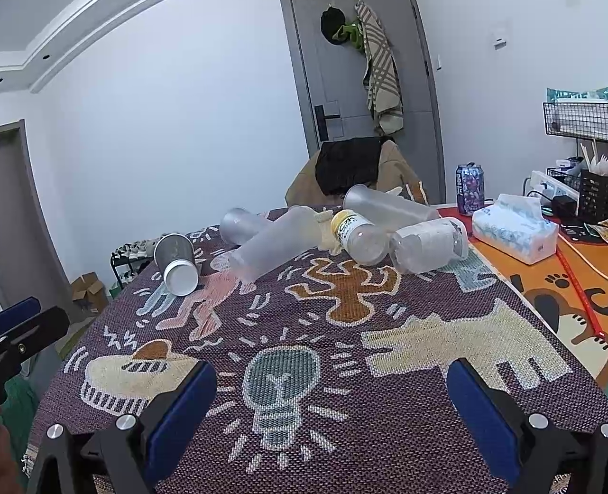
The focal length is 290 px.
Prompt: Give me the depth of the surface at [532, 331].
Response: ~21.6 cm.

Prompt: The soda can located at [471, 190] vs the tissue box located at [516, 232]: is the first one farther from the camera? (yes/no)
Response: Yes.

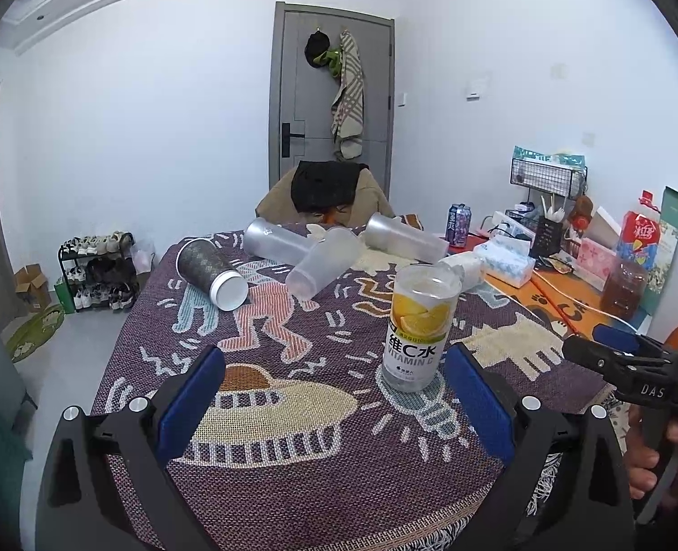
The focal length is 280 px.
Prompt: Give me the depth of the surface at [258, 115].
Response: ~153.7 cm.

Prompt: The surface at [240, 469] vs the surface at [337, 139]: is the first one farther from the camera? (yes/no)
Response: No.

